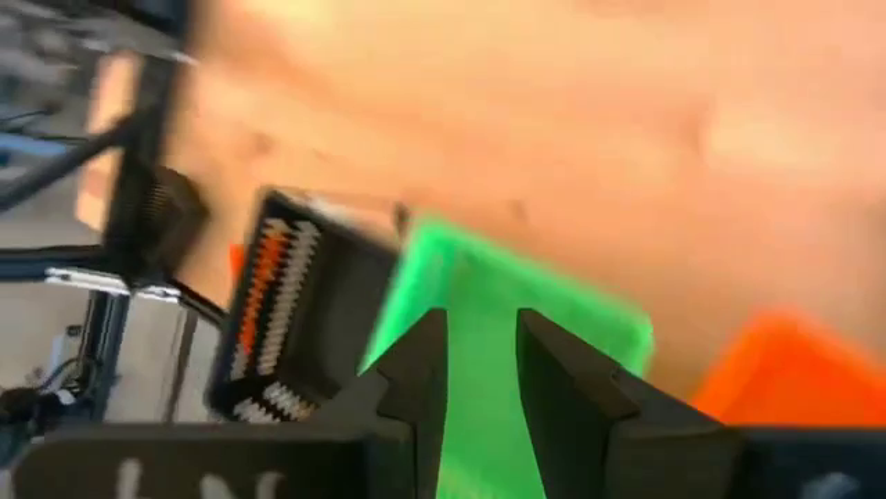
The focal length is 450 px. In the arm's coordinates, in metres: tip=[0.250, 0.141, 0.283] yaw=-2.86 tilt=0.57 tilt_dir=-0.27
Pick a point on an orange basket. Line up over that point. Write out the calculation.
Orange basket: pixel (792, 379)
Where the gripper would land: (625, 248)
Gap right in the picture ≈ 0.115 m
Gap up in the picture ≈ -0.089 m
Picture right, in the arm's axes = (cos(yaw), sin(yaw)) = (cos(-2.86), sin(-2.86)) = (-0.961, -0.278)
Picture up, in the arm's axes = (-sin(yaw), cos(yaw)) = (0.278, -0.961)
Move = gap right × picture right + gap up × picture up = 0.115 × (-0.961, -0.278) + (-0.089) × (0.278, -0.961) = (-0.135, 0.054) m
New position = tip + move = (0.250, 0.141) + (-0.135, 0.054) = (0.115, 0.195) m
Length of the move = √((-0.135)² + 0.054²) = 0.145 m
Lined up already (within 0.02 m)? 0.145 ≥ 0.02, so no
